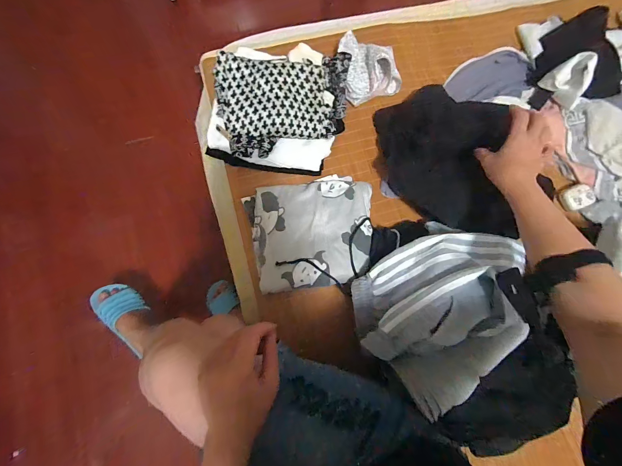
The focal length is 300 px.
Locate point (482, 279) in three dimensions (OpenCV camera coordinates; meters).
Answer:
(0.256, 0.069, 0.450)

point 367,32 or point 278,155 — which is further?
point 367,32

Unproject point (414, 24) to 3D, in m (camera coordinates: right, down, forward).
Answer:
(0.272, -0.552, 0.796)

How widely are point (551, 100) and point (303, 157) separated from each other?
1.874ft

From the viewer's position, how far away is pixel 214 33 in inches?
64.51

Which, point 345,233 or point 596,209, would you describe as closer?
point 345,233

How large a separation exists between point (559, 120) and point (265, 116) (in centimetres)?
63.8

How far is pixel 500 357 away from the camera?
0.459 meters

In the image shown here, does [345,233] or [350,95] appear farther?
[350,95]

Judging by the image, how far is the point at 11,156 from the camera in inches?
49.49

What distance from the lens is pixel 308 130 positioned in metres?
0.579

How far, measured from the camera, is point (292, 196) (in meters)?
0.598

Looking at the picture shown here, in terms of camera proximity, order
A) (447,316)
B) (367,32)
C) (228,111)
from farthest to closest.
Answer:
(367,32)
(228,111)
(447,316)

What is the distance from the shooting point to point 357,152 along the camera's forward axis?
66.5cm

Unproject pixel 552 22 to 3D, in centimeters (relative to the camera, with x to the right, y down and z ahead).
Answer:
(59.0, -51.5, 73.8)

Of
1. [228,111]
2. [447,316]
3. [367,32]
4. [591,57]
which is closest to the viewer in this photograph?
[447,316]

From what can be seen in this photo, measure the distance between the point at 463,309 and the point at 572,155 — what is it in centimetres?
50.3

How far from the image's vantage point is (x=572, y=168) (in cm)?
66.8

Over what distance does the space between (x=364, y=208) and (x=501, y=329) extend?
12.14 inches

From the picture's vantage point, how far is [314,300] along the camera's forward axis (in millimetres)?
581

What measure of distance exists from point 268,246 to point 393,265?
232mm

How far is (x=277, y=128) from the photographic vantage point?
57.1 cm

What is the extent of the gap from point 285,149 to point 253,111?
0.094 meters
